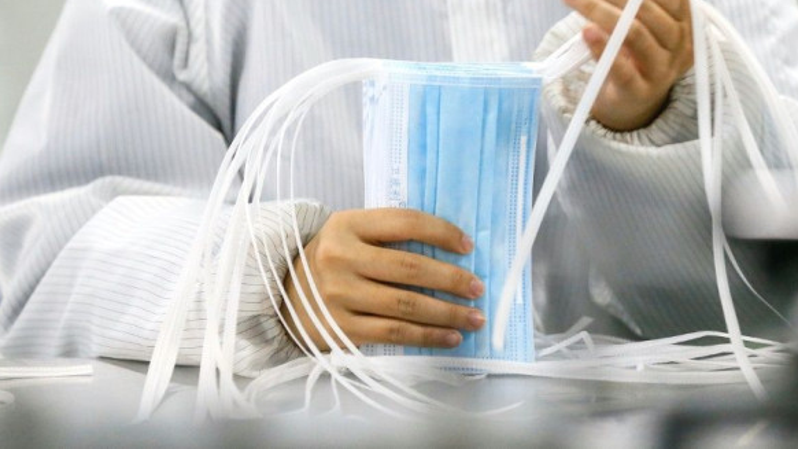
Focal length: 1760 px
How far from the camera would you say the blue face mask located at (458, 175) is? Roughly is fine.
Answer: Roughly 1.0 m.
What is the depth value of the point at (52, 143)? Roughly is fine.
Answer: Roughly 1.3 m.
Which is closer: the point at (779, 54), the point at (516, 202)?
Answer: The point at (516, 202).
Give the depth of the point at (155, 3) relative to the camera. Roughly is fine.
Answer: Roughly 1.4 m.
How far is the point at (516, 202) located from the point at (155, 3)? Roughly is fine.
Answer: Roughly 0.4 m.
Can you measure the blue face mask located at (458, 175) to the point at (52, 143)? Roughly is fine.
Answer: Roughly 0.4 m.
